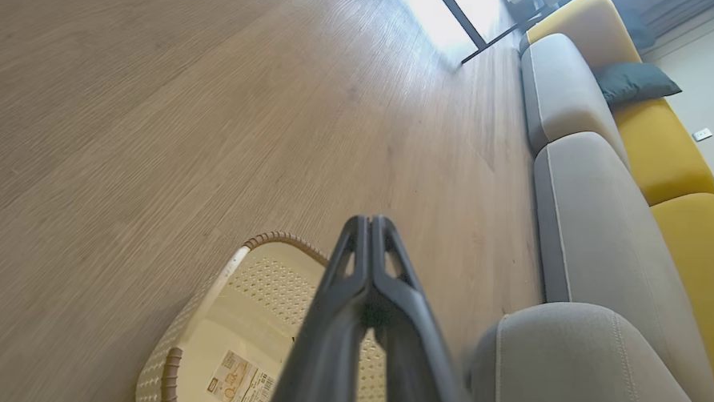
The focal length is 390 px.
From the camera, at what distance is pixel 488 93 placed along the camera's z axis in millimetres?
1753

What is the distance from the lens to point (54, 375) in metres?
0.40

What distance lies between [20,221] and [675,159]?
2407mm

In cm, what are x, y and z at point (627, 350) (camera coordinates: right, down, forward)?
(44.1, 24.5, 62.0)

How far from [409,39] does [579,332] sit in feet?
3.51

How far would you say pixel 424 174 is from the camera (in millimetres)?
1059

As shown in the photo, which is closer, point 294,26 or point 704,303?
point 294,26

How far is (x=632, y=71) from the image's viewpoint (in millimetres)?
2346

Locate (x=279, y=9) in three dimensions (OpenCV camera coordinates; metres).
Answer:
(-0.180, -0.445, 0.886)

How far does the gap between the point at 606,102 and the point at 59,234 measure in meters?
2.69

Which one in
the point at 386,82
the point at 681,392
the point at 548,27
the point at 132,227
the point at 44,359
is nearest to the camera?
the point at 44,359

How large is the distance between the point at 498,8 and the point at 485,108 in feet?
5.18

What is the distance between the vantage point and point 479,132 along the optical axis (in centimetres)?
146.9

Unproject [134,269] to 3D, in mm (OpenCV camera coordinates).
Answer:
(-268, 81, 488)

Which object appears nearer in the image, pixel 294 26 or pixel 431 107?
pixel 294 26

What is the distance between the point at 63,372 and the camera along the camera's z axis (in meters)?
0.41

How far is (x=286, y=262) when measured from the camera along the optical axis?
486 millimetres

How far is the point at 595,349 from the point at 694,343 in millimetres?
722

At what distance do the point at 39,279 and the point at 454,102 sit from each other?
4.206ft

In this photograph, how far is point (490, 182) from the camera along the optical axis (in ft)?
4.47

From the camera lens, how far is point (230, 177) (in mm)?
633

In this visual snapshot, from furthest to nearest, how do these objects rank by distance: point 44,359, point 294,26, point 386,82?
point 386,82, point 294,26, point 44,359

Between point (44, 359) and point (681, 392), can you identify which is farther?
point (681, 392)
